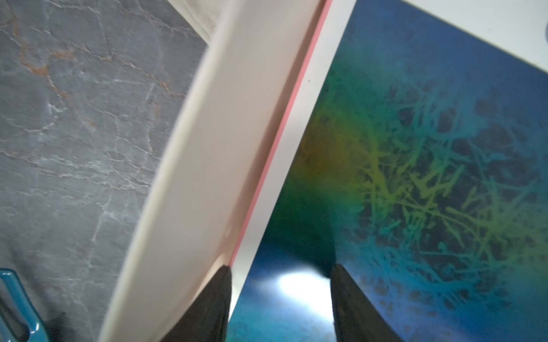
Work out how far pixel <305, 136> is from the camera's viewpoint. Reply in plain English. The z-distance from the camera to pixel <305, 136> is 9.4 centimeters.
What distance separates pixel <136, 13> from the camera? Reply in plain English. From the lens, pixel <136, 13> is about 9.9 centimeters away.
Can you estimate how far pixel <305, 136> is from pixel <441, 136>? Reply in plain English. The distance from pixel <441, 136> to pixel <305, 136> is 6.3 centimeters.
